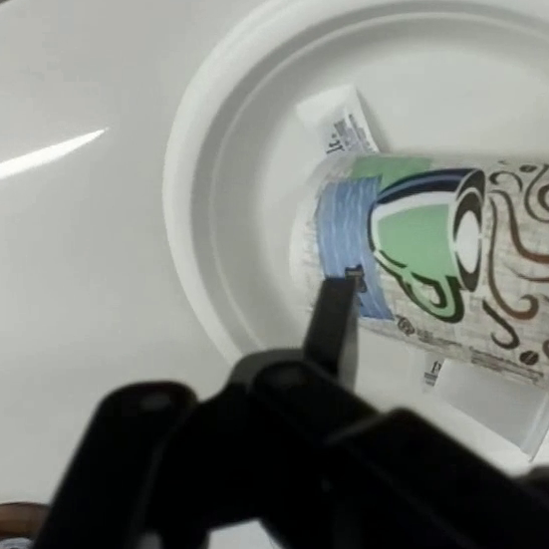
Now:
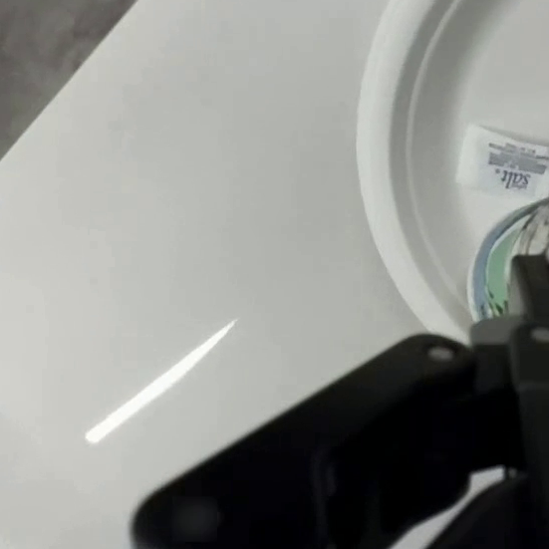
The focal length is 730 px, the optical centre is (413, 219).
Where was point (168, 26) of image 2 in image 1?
[83, 18]
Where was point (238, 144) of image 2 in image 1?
[129, 150]
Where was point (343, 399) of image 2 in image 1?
on the gripper
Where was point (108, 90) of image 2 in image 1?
[3, 49]
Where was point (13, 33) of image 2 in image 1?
out of view
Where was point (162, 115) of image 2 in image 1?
[57, 94]
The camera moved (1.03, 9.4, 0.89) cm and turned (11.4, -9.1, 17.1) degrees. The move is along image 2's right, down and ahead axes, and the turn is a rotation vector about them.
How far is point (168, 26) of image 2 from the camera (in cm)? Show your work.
Match in image 1: (83, 18)
Lens distortion: small
Corrected for the turn = (83, 18) rotated by (-11.4, 9.1, -17.1) degrees = (199, 253)
Shift in y = 253 − 26 = 227 px
Pixels from centre = 253 − 219 = 34 px
Depth = (focal length × move down − pixels from centre × move ahead) / shift = (730 × 9.4 − 34 × 0.89) / 227 = (6862 − 30.26) / 227 = 6831.74 / 227 = 30.1 cm
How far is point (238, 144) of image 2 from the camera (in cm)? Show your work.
Match in image 1: (129, 150)
Lens distortion: small
Corrected for the turn = (129, 150) rotated by (-11.4, 9.1, -17.1) degrees = (266, 361)
Shift in y = 361 − 144 = 217 px
Pixels from centre = 361 − 219 = 142 px
Depth = (focal length × move down − pixels from centre × move ahead) / shift = (730 × 9.4 − 142 × 0.89) / 217 = (6862 − 126.38) / 217 = 6735.62 / 217 = 31.0 cm
